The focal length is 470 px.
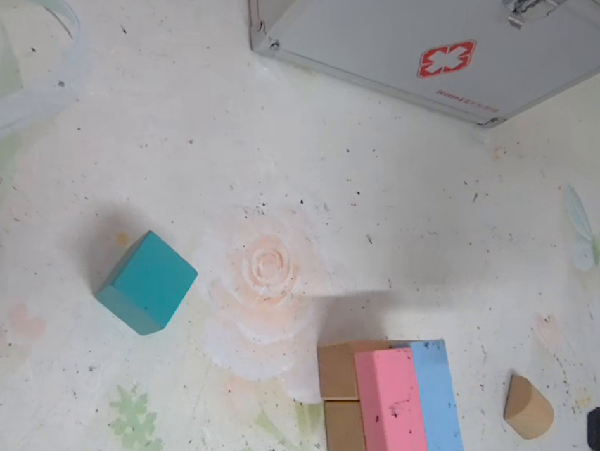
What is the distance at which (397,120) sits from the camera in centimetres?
38.8

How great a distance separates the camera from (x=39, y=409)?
179 millimetres

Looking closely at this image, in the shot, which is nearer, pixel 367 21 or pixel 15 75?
pixel 15 75

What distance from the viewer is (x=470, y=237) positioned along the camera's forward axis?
0.405 meters

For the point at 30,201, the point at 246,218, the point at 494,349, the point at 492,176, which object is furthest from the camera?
the point at 492,176

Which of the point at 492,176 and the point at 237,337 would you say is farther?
the point at 492,176

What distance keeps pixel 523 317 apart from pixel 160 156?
0.324 meters

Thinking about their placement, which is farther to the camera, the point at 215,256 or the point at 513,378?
the point at 513,378

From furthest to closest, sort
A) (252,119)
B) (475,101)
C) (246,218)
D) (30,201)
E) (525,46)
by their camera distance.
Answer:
(475,101) → (525,46) → (252,119) → (246,218) → (30,201)

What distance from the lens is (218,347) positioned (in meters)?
0.241

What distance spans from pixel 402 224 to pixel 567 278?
0.214 metres

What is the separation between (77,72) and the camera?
9.22 inches

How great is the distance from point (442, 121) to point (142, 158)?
271 millimetres

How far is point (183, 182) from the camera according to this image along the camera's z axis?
0.837 feet

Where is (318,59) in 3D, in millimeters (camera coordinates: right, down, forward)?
(9, -100, 329)

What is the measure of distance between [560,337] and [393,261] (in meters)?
0.201

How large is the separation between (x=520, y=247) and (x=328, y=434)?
0.261 m

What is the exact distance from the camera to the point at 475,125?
0.454 metres

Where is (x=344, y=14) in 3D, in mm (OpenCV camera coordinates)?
(22, -113, 296)

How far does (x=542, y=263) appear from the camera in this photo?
0.463m

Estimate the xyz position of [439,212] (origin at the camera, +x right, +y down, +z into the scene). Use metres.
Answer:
(0.101, -0.007, 0.389)

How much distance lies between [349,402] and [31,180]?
193 mm

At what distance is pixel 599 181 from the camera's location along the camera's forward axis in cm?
57.9
